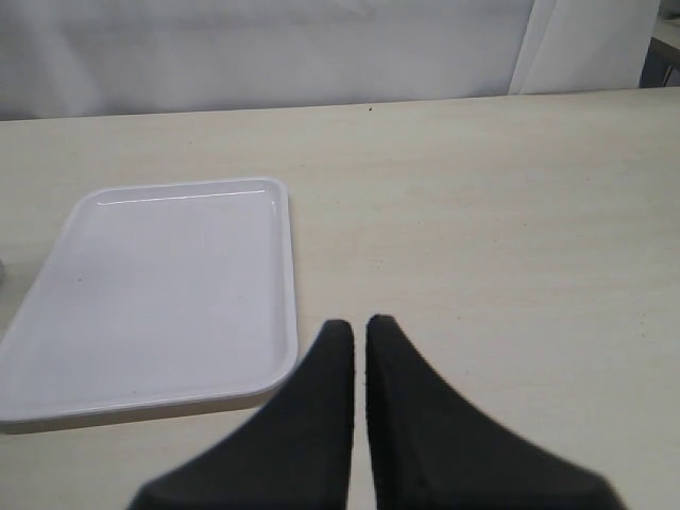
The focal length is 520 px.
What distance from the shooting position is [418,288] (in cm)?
40.6

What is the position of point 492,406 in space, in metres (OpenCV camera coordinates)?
(0.092, 0.104, 0.317)

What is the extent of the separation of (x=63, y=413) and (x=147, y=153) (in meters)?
0.366

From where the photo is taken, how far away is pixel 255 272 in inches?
16.66

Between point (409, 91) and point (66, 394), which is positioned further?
point (409, 91)

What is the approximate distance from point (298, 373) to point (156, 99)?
0.693 metres

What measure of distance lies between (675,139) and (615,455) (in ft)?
1.530

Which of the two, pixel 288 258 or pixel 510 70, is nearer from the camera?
pixel 288 258

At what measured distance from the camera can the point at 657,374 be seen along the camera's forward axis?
13.19 inches

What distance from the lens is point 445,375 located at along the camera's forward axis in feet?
1.102

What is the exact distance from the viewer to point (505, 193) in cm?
52.1

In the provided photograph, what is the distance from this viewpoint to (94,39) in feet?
2.135

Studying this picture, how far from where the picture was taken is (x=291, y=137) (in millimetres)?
642

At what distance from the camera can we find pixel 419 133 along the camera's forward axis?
64.5cm

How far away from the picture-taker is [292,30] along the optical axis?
66.8 centimetres

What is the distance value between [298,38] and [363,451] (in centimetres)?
53.6

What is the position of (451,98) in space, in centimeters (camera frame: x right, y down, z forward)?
(15.9, -19.2, 74.6)

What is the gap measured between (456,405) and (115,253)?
1.387 feet

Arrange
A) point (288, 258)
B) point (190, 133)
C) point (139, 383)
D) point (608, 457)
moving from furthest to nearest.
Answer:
1. point (190, 133)
2. point (288, 258)
3. point (139, 383)
4. point (608, 457)

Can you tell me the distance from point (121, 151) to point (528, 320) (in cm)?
48.2

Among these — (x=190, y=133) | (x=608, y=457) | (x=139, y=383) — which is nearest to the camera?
(x=608, y=457)

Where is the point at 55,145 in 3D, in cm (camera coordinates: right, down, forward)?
(-33.8, -10.5, 63.1)

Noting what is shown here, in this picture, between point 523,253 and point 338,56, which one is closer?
point 523,253
